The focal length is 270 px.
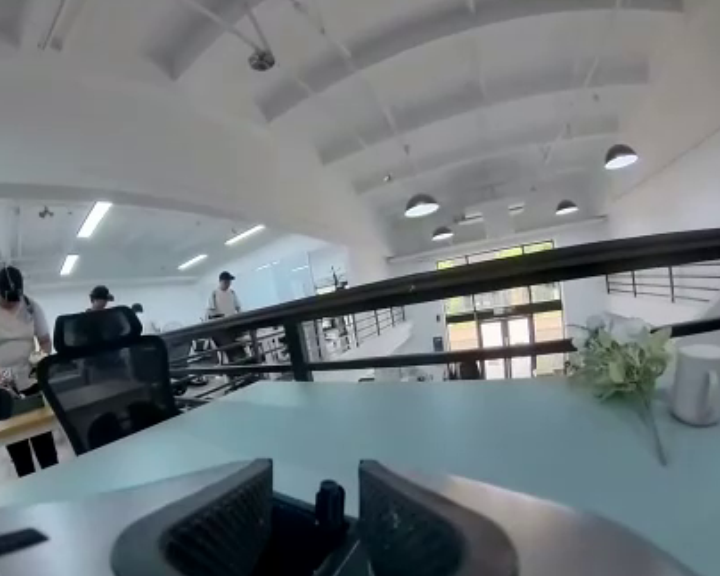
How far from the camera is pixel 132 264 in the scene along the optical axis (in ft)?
15.09

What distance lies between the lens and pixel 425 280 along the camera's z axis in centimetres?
73.8

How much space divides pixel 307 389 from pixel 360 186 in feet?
19.70

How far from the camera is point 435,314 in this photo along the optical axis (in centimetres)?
847.6

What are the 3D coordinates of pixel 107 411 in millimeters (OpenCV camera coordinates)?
(-941, 446, 673)

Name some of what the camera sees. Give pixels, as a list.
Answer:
- pen (325, 501)

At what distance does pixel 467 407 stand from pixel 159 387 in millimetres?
1143

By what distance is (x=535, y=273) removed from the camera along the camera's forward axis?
0.61 m

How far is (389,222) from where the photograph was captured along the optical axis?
7.33 meters

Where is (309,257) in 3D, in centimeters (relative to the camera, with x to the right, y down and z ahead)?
(-106.5, -65.8, 567.1)

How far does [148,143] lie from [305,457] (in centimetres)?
304.3

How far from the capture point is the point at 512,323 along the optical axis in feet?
24.95

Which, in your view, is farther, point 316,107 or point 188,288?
point 188,288

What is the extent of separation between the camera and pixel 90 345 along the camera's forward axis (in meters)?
0.70

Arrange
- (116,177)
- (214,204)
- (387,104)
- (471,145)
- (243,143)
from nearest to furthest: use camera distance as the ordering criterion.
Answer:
(116,177), (214,204), (243,143), (387,104), (471,145)

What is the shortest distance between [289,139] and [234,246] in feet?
8.75

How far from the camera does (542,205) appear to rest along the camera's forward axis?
20.284 ft

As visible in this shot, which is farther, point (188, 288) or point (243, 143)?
point (188, 288)
